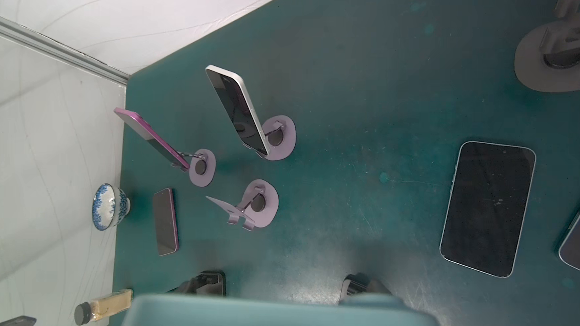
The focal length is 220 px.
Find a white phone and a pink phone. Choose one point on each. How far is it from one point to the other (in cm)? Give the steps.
White phone: pixel (226, 82), depth ≈ 29.0 cm
Pink phone: pixel (131, 118), depth ≈ 35.3 cm
Offset in the image plane ≈ 16.8 cm
Depth offset = 35.3 - 29.0 = 6.3 cm
Distance = √(offset in the image plane² + depth offset²) = √(16.8² + 6.3²) = 17.9 cm
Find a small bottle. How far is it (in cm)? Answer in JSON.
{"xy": [104, 306], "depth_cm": 53.7}
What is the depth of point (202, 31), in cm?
58.6
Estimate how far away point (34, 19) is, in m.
0.526
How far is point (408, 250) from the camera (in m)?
0.315
